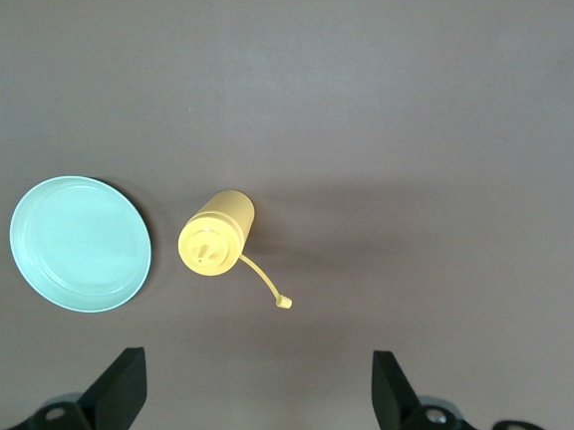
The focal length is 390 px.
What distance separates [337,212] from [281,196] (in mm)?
81

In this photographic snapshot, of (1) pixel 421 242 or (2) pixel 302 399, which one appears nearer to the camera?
(1) pixel 421 242

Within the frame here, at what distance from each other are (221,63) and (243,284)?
1.006 feet

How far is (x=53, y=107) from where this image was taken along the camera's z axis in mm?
519

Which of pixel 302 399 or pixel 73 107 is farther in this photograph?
pixel 302 399

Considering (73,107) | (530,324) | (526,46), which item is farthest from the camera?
(530,324)

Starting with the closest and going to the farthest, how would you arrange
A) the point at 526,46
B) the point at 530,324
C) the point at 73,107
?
the point at 526,46
the point at 73,107
the point at 530,324

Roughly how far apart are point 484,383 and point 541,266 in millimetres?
203

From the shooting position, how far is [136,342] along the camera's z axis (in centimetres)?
59.5

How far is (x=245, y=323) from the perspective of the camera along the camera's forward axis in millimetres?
582

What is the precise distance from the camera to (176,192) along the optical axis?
540mm

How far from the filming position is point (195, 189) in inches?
21.16

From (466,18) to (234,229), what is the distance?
0.390 metres

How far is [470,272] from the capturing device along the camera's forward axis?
1.807 ft

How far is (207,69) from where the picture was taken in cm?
50.1

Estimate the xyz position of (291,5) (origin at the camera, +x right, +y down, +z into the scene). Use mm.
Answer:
(6, -262, 481)

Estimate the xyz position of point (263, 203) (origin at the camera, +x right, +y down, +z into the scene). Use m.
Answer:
(-0.033, -0.016, 0.539)

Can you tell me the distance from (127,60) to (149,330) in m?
0.391

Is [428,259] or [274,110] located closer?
[274,110]

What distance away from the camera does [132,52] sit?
0.500 metres

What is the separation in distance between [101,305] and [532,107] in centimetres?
65.5

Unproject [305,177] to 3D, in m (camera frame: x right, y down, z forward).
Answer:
(0.025, -0.051, 0.529)

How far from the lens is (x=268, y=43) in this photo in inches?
19.36
